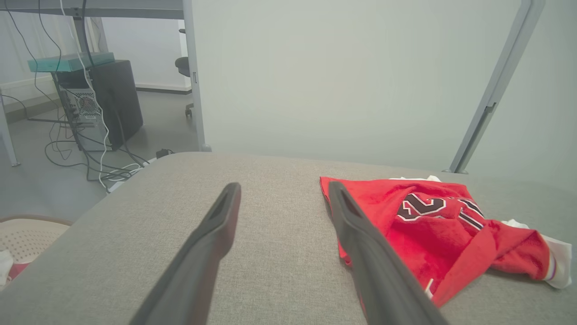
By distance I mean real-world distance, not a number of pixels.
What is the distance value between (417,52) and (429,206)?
1.897 feet

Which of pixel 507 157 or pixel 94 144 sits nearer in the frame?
pixel 507 157

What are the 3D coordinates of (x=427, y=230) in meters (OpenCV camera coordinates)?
(0.182, 0.077, 0.287)

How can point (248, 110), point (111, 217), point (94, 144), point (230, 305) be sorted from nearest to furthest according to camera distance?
point (230, 305)
point (111, 217)
point (248, 110)
point (94, 144)

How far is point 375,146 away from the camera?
32.58 inches

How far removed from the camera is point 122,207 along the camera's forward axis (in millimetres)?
348

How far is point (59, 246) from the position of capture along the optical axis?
11.03 inches

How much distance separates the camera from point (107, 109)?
1.230 m

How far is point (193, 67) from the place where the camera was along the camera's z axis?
73.9 cm

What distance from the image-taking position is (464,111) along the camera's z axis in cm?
73.9

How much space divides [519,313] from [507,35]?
0.792 metres

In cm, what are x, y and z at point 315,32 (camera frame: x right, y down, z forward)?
(8.2, -42.1, 66.3)

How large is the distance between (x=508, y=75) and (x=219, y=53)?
36.61 inches

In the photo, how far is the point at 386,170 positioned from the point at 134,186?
521 millimetres

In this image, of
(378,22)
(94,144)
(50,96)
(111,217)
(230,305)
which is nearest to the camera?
(230,305)

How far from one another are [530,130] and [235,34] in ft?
3.512

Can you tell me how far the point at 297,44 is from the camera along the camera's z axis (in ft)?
2.239

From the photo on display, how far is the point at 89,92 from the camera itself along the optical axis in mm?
1108

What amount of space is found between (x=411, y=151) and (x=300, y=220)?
680mm

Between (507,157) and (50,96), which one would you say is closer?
(507,157)

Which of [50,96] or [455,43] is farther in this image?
[50,96]

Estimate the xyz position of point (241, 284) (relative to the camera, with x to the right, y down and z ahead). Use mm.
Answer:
(-52, 125, 245)

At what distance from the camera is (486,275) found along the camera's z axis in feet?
0.880
